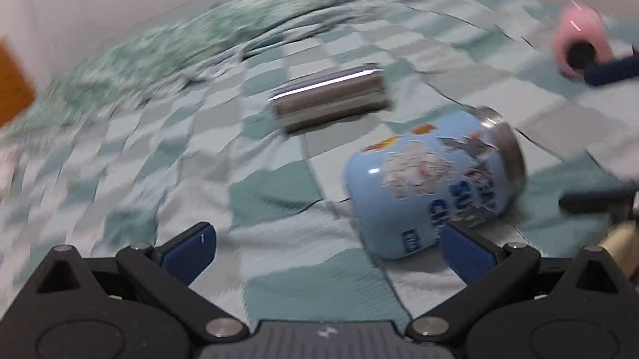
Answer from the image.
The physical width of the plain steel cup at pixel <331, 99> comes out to 6.8 cm.
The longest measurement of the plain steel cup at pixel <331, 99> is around 15.1 cm.
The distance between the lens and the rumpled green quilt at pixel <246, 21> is 102.9 cm.
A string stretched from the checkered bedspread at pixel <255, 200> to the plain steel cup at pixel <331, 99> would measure 17.4 cm.
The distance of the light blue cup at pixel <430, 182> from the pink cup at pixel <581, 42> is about 32.1 cm.
